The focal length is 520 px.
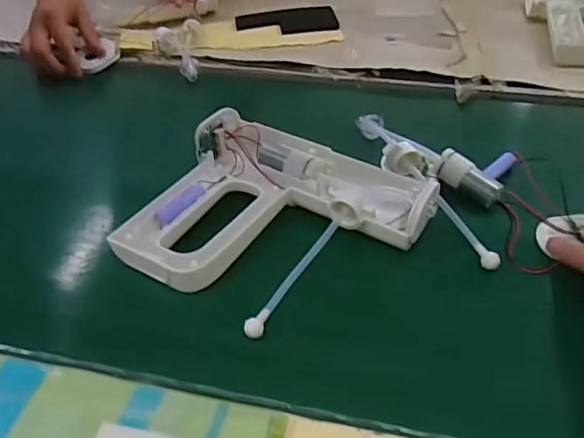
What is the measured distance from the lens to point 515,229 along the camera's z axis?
1.420 ft

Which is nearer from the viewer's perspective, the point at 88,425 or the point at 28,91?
the point at 88,425

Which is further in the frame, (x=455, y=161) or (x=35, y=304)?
(x=35, y=304)

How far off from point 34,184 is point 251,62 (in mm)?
412

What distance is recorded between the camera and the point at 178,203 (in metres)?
0.431

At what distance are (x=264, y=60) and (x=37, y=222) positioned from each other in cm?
45.3

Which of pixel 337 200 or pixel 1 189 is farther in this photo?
pixel 1 189

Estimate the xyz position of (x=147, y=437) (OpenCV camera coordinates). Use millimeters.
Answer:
(-83, 126, 296)

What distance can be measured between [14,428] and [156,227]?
6.73 inches

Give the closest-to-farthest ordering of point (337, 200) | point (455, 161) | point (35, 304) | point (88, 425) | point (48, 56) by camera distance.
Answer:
point (88, 425) < point (337, 200) < point (455, 161) < point (48, 56) < point (35, 304)

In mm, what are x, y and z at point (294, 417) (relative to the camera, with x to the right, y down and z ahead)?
(2, 119, 307)

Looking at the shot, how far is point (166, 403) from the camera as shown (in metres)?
0.314

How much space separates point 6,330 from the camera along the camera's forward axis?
76.8 centimetres

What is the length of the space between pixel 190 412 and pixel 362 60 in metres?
0.475

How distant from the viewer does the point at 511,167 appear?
0.475 m

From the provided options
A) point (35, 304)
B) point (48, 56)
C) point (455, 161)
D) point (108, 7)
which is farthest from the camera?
point (35, 304)

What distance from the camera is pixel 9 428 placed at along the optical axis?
30.5 cm

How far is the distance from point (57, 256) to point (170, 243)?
52.5cm

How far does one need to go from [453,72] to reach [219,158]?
0.287 metres

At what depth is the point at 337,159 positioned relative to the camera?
0.463 m

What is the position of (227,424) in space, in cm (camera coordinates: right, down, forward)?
(-3.8, 12.1, 30.4)

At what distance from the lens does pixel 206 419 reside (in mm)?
306

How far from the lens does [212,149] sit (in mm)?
480
